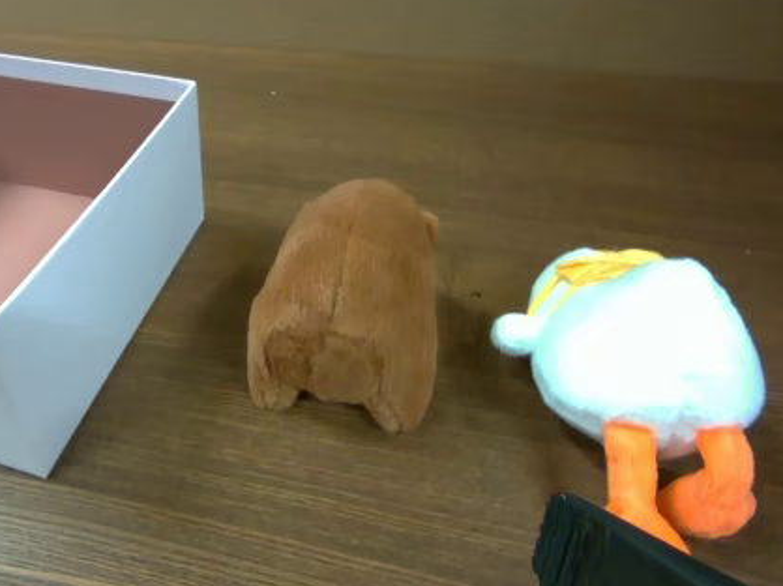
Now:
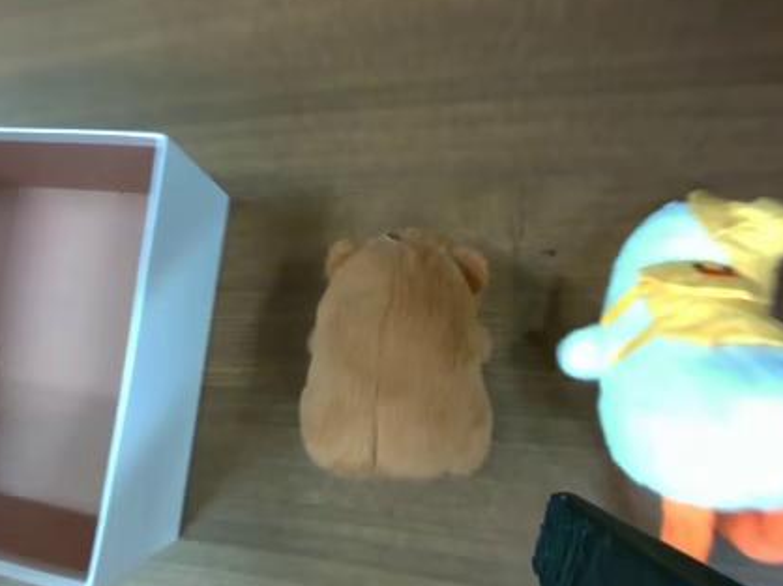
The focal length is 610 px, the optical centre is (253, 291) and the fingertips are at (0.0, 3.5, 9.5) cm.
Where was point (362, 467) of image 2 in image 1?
[318, 315]
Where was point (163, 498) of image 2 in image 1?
[63, 388]
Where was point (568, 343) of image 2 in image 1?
[502, 320]
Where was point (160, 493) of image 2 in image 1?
[62, 376]
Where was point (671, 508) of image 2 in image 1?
[612, 439]
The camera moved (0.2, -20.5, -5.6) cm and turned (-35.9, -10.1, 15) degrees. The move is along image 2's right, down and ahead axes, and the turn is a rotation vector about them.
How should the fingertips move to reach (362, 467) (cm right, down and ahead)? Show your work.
Match in image 1: (318, 315)
Lens distortion: small
Without the rotation = (318, 315) rotated by (35.9, 10.1, -15) degrees = (404, -161)
Shift in y = -161 - 467 = -628 px
Pixels from centre = -161 - 291 = -452 px
Depth = (focal length * move down - pixels from centre * move ahead) / shift = (610 * (-20.5) - (-452) * (-5.6)) / (-628) = (-12505 - 2531.2) / (-628) = -15036.2 / (-628) = 23.9 cm
Right of the camera = (x - centre x) * depth / focal length = (362 - 253) * 23.9 / 610 = 4.3 cm
Down from the camera = (y - centre y) * depth / focal length = (467 - 291) * 23.9 / 610 = 6.9 cm
From the fingertips = (right, down, depth) - fingertips = (4.3, 6.9, 23.9) - (0.0, 3.5, 9.5) = (4.3, 3.4, 14.4) cm
If I closed now, would that point be between the fingertips? no
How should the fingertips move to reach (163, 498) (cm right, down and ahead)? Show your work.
Match in image 1: (63, 388)
Lens distortion: small
Without the rotation = (63, 388) rotated by (35.9, 10.1, -15) degrees = (147, 26)
Shift in y = 26 - 498 = -472 px
Pixels from centre = 26 - 291 = -265 px
Depth = (focal length * move down - pixels from centre * move ahead) / shift = (610 * (-20.5) - (-265) * (-5.6)) / (-472) = (-12505 - 1484) / (-472) = -13989 / (-472) = 29.6 cm
Right of the camera = (x - centre x) * depth / focal length = (163 - 253) * 29.6 / 610 = -4.4 cm
Down from the camera = (y - centre y) * depth / focal length = (498 - 291) * 29.6 / 610 = 10.0 cm
From the fingertips = (right, down, depth) - fingertips = (-4.4, 10.0, 29.6) - (0.0, 3.5, 9.5) = (-4.4, 6.5, 20.1) cm
If I closed now, would that point be between the fingertips? no
